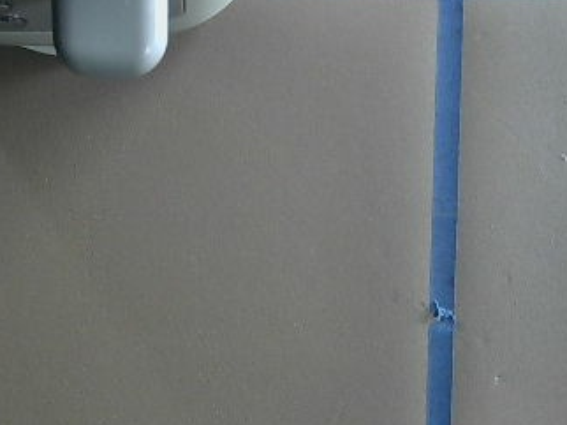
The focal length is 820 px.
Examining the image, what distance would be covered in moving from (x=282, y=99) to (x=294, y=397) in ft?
0.399

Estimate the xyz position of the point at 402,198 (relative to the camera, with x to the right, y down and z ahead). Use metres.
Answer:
(0.048, -0.006, 0.340)

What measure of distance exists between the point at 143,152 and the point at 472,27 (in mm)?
141

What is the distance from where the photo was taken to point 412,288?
342mm

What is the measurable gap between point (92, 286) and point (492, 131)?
17.4 cm

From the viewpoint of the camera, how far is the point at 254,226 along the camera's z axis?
0.335 m

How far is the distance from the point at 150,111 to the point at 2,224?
7.6 centimetres

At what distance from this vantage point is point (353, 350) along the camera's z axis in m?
0.340

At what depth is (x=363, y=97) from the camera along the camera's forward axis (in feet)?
1.108

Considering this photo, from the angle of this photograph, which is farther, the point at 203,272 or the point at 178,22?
the point at 203,272

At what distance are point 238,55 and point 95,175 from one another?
0.247 feet

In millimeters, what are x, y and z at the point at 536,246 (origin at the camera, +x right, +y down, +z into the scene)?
(101, 14, 347)

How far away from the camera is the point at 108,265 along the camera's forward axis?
329mm

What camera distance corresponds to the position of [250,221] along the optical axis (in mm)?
334

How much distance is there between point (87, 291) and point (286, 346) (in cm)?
8.4

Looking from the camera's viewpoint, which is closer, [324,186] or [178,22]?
[178,22]

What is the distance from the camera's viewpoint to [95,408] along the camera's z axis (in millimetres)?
330

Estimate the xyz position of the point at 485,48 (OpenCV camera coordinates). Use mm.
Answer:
(80, -66, 342)

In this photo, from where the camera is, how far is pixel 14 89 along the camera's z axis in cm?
32.3

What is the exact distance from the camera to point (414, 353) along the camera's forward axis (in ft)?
1.123

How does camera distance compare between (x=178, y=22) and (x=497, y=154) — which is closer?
(x=178, y=22)
